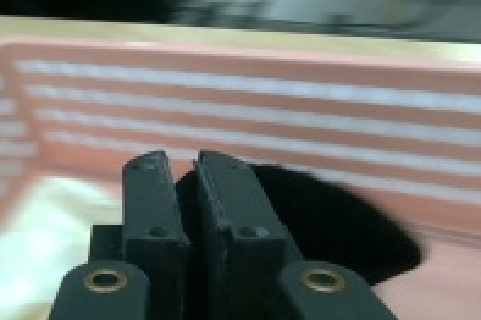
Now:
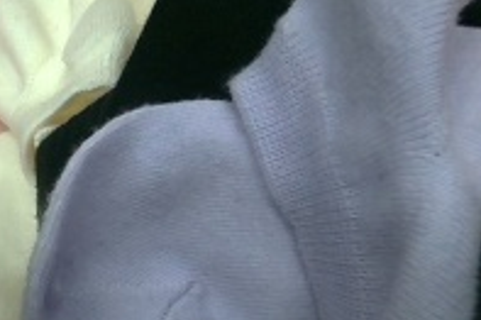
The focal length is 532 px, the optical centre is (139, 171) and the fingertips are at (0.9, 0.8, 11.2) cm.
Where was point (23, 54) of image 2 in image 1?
[9, 272]
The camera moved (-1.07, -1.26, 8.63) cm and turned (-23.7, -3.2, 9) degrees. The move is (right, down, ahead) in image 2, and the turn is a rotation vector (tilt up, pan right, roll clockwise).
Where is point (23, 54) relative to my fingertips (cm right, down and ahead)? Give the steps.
Same point in image 1: (9, 272)
Lens distortion: small
Without the rotation = (9, 272) rotated by (23.7, 3.2, -9) degrees = (40, 67)
Shift in x = 40 - 23 = 17 px
Pixels from centre = 40 - 139 = -99 px
Depth = (focal length × move right - pixels from centre × move ahead) / shift = (532 × (-1.07) - (-99) × 8.63) / 17 = (-569.24 - (-854.37)) / 17 = 285.13 / 17 = 16.8 cm
Right of the camera = (x - centre x) × depth / focal length = (23 - 139) × 16.8 / 532 = -3.7 cm
Down from the camera = (y - centre y) × depth / focal length = (54 - 171) × 16.8 / 532 = -3.7 cm
Offset = (right, down, depth) - fingertips = (-3.7, -3.7, 16.8) - (0.9, 0.8, 11.2) = (-4.6, -4.5, 5.6) cm
Would the fingertips close on that exact spot? no
